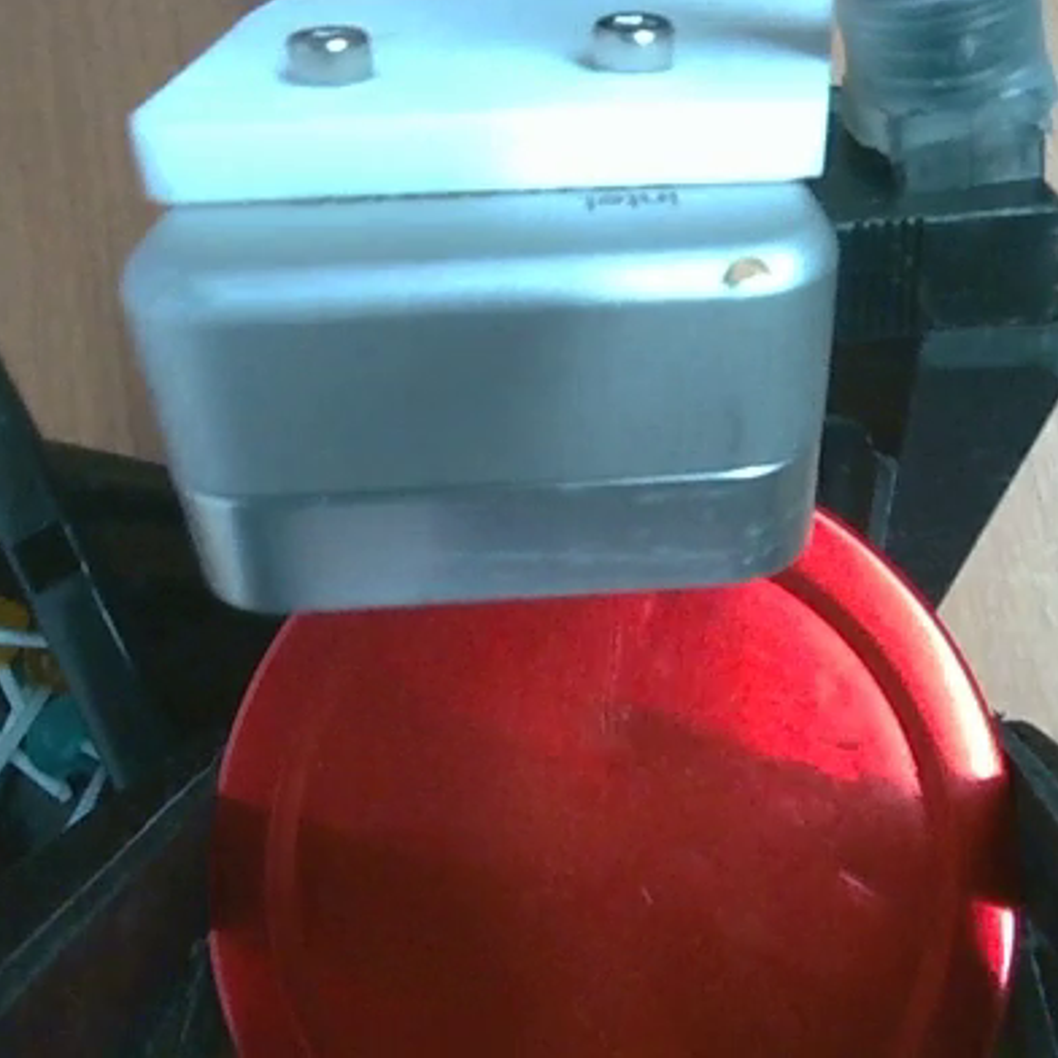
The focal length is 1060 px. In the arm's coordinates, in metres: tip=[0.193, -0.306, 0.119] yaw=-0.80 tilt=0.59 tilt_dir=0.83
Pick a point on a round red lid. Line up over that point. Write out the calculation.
Round red lid: at (684, 821)
Going straight down, the gripper lands at: (618, 796)
Error right in the image: about 0.006 m
Error up in the image: about 0.000 m
Image right, in the arm's axes = (cos(yaw), sin(yaw)) = (cos(-0.80), sin(-0.80)) = (0.697, -0.717)
Image up, in the arm's axes = (-sin(yaw), cos(yaw)) = (0.717, 0.697)
Move = error right * image right + error up * image up = 0.006 * (0.697, -0.717) + 0.000 * (0.717, 0.697) = (0.004, -0.004) m
New position = tip + move = (0.193, -0.306) + (0.004, -0.004) = (0.197, -0.310) m
Length of the move = sqrt(0.004^2 + (-0.004)^2) = 0.006 m
Lined up already (within 0.02 m)? 0.006 < 0.02, so yes
